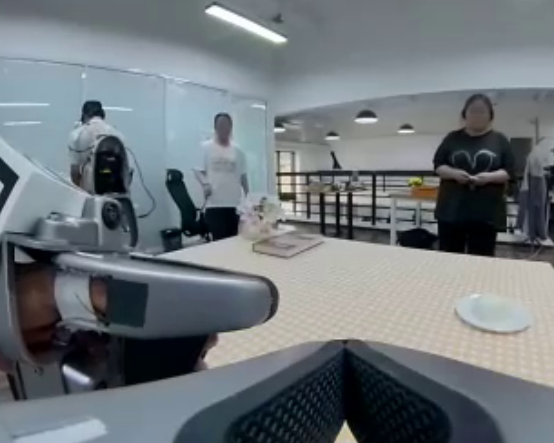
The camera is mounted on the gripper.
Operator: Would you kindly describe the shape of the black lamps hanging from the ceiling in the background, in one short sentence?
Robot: The hanging lamps are dome-shaped.
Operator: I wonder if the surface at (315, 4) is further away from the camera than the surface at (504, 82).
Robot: yes
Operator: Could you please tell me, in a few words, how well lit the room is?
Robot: Brightly and evenly lit
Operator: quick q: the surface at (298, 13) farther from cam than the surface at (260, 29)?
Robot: yes
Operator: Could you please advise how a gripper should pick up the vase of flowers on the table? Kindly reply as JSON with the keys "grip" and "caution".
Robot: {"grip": "Hold the vase gently around its body and keep it upright", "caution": "Avoid squeezing or knocking the flowers"}
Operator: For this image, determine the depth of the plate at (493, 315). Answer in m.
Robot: 0.43 m
